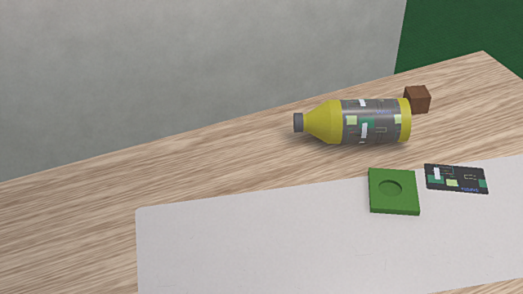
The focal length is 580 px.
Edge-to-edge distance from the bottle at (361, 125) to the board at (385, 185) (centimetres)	4.8
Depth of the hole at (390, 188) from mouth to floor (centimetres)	0.5
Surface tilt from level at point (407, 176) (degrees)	0
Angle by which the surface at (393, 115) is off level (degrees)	39
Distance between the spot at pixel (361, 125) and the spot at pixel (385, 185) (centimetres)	9.7
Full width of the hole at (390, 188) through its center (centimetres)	3.3
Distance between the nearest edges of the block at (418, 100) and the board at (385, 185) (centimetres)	14.3
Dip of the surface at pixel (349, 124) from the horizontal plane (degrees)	59
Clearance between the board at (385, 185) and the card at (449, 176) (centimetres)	1.5
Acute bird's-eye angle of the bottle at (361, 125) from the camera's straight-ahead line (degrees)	88
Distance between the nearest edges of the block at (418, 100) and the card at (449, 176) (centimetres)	11.7
